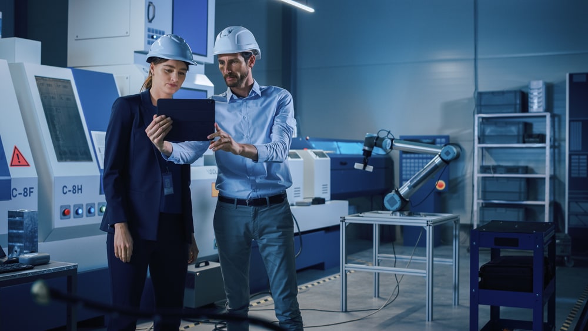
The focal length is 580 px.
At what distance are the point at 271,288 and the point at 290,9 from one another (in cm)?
674

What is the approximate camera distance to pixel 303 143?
19.1 feet

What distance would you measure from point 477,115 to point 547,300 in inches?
152

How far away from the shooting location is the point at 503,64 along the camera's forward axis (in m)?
7.20

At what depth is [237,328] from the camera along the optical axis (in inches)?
90.2

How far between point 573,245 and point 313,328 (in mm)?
4055

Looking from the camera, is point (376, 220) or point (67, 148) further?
point (376, 220)

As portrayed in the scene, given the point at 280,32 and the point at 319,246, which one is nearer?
the point at 319,246

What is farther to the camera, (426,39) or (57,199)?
(426,39)

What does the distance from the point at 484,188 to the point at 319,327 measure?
3763 mm

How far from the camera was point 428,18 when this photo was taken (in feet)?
25.1

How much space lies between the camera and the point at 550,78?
22.7ft

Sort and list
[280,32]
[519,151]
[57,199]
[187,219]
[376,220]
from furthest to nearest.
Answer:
1. [280,32]
2. [519,151]
3. [376,220]
4. [57,199]
5. [187,219]

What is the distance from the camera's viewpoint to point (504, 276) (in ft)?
9.72

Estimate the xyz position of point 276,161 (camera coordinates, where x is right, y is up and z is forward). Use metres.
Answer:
(-0.07, 0.02, 2.20)

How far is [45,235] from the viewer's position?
3098 mm

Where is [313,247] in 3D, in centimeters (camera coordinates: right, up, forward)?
(18, -77, 539)

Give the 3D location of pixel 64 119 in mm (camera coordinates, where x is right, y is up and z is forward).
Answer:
(-1296, 260, 3279)

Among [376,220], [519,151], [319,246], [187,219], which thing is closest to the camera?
[187,219]

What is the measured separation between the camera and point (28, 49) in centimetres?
330

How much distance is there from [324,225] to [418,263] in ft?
4.08

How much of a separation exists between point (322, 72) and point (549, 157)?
10.9ft

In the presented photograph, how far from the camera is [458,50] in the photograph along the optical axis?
746 cm
